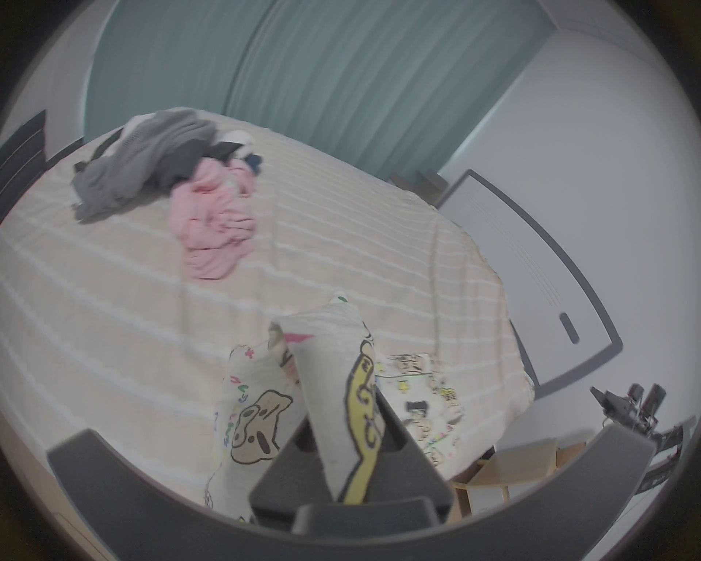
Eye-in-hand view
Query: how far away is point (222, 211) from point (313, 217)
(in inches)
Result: 10.0 inches
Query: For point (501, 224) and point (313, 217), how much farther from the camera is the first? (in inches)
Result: 16.5 inches
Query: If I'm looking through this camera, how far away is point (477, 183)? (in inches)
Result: 43.3 inches
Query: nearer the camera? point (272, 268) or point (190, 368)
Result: point (190, 368)
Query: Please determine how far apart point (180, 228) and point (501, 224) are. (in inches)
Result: 54.3 inches
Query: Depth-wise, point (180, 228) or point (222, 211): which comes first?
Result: point (180, 228)
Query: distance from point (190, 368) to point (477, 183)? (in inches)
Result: 65.1 inches
